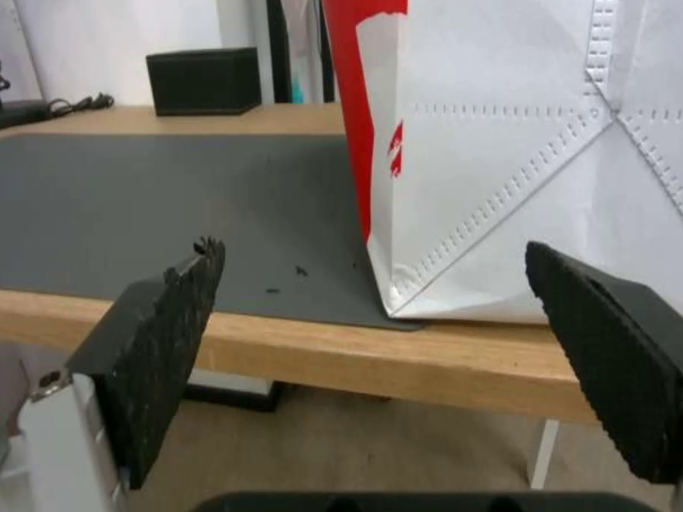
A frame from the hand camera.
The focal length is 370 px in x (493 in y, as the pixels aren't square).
As far as I can tell, the spot at (335, 160) is 499 mm from the camera.
In the depth comparison of the spot at (323, 96) and the spot at (12, 156), the closer one is the spot at (12, 156).
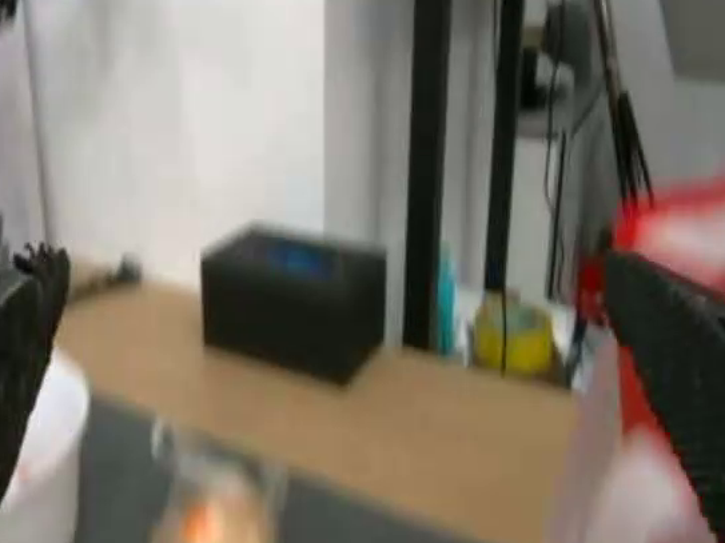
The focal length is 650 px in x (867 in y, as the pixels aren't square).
As far as I can tell, the spot at (478, 95) is 1346 mm from the camera.
In the depth comparison of the spot at (211, 228) and the spot at (504, 4), the closer one is the spot at (211, 228).
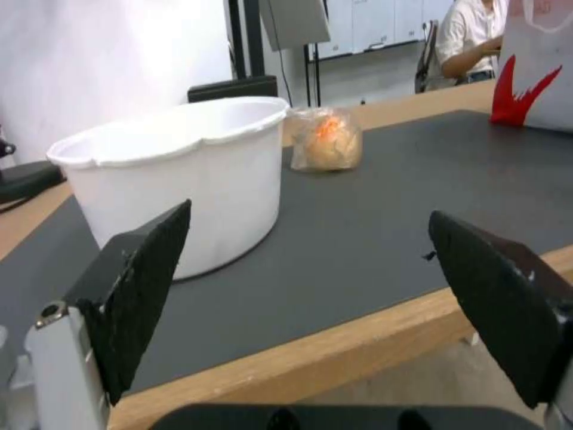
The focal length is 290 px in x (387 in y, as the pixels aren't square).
As far as I can tell, the spot at (241, 100) is 397 mm from the camera.
In the depth comparison of the spot at (296, 34) and the spot at (122, 44), the closer one is the spot at (122, 44).
